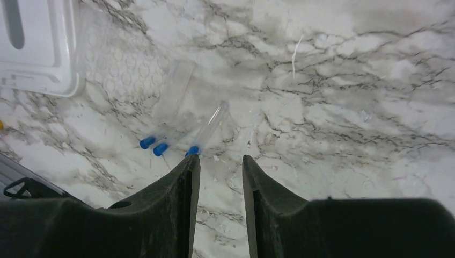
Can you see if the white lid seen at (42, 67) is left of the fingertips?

yes

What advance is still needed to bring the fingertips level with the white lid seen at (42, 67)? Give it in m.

0.198m ahead.

